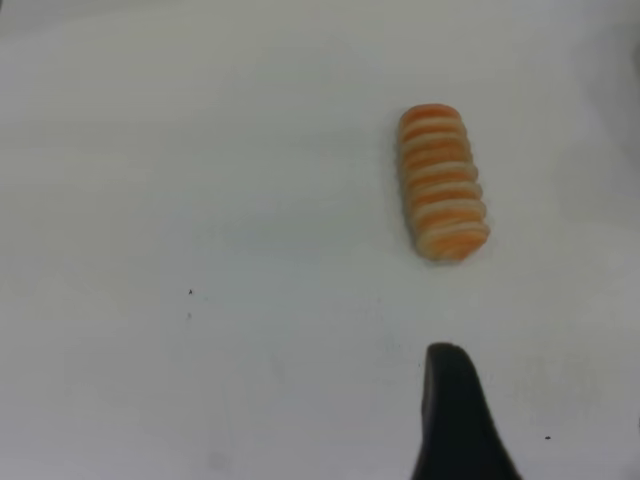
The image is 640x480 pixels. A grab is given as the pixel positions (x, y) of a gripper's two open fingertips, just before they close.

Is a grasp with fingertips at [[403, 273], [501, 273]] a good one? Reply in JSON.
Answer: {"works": false, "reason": "slips"}

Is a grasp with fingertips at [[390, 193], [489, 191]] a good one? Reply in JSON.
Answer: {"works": true}

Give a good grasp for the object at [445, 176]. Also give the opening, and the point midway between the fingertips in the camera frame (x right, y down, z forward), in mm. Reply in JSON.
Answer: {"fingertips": [[391, 188], [483, 183]], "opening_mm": 82, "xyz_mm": [98, -55, 545]}

